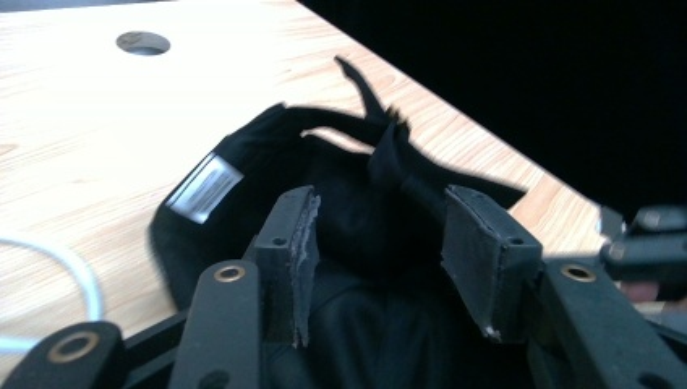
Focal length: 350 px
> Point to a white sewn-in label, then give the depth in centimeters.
column 204, row 188, 17.0 centimetres
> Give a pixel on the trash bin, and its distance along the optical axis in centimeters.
Not visible
